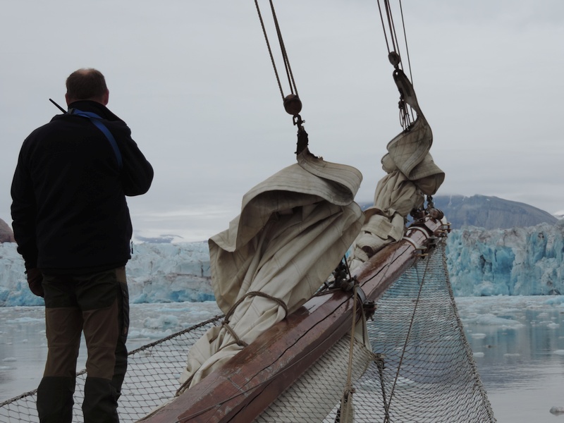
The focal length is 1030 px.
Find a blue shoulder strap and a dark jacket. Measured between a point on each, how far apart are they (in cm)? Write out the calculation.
Blue shoulder strap: at (102, 129), depth ≈ 432.6 cm
Dark jacket: at (76, 193), depth ≈ 426.0 cm
Difference across the image ≈ 28.7 cm
Depth difference = 432.6 − 426.0 = 6.6 cm
Total distance = √(difference across the image² + depth difference²) = √(28.7² + 6.6²) = 29.4 cm
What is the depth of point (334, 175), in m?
5.365
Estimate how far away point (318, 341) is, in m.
5.204
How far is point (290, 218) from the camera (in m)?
5.388
